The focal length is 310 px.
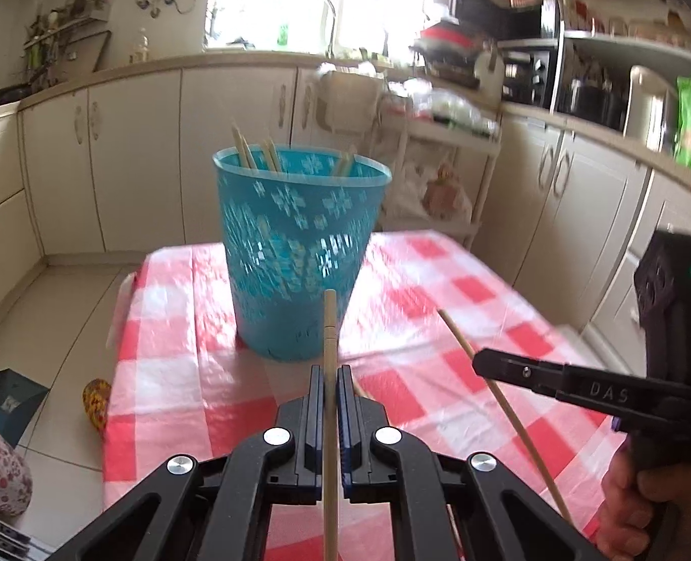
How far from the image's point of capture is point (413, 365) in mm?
278

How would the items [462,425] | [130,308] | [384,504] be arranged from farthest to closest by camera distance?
1. [130,308]
2. [462,425]
3. [384,504]

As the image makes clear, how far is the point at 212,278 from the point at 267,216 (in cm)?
19.6

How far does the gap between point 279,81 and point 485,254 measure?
949 millimetres

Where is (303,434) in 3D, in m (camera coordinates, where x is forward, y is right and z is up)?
(0.080, -0.012, -0.044)

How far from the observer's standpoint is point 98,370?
62.6cm

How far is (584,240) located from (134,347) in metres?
0.983

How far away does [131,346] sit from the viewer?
22.9 cm

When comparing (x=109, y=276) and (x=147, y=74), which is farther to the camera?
(x=109, y=276)

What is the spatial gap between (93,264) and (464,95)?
159.7 cm

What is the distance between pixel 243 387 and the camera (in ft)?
0.738

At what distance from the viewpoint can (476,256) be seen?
1174 mm

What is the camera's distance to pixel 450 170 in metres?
0.987

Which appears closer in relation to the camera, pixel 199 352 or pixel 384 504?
pixel 384 504

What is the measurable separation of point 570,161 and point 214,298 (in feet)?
3.154

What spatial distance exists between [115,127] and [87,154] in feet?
0.514

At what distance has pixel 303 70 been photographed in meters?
0.804

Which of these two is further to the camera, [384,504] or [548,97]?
[548,97]

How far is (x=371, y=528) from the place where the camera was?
145 mm

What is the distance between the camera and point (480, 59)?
0.981 m

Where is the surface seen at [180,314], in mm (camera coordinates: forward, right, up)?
(279, -165, -33)

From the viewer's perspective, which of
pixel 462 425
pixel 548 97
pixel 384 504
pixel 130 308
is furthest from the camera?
pixel 548 97

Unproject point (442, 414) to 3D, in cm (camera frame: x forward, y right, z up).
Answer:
(23.2, 8.2, -10.9)
